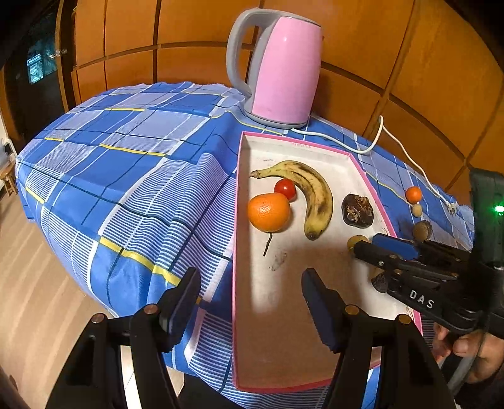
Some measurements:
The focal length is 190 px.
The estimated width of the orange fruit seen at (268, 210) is 39 millimeters.
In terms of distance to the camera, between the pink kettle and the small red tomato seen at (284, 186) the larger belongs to the pink kettle.
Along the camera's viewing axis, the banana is 216 millimeters out.
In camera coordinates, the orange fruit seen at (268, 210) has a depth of 170 millimeters.
